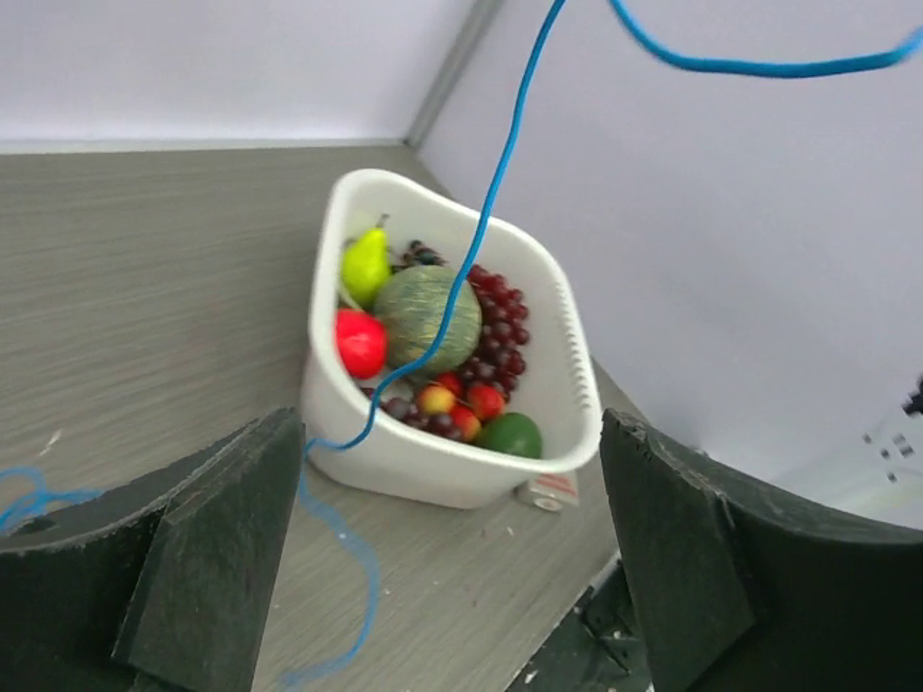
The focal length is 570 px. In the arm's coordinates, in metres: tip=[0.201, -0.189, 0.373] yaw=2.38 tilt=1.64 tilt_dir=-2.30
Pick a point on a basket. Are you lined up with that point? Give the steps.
Basket: at (434, 467)
Going straight down, the gripper lands: below the image
Gap right in the image: about 0.118 m
Gap up in the image: about 0.163 m
Image right, in the arm's axes = (cos(yaw), sin(yaw)) = (cos(2.38), sin(2.38)) = (-0.724, 0.690)
Image up, in the arm's axes = (-sin(yaw), cos(yaw)) = (-0.690, -0.724)
Move = gap right * image right + gap up * image up = 0.118 * (-0.724, 0.690) + 0.163 * (-0.690, -0.724) = (-0.198, -0.037) m
New position = tip + move = (0.201, -0.189) + (-0.198, -0.037) = (0.003, -0.226) m
Distance to move = sqrt((-0.198)^2 + (-0.037)^2) = 0.201 m
Lined up (within 0.02 m)? 0.201 >= 0.02, so no
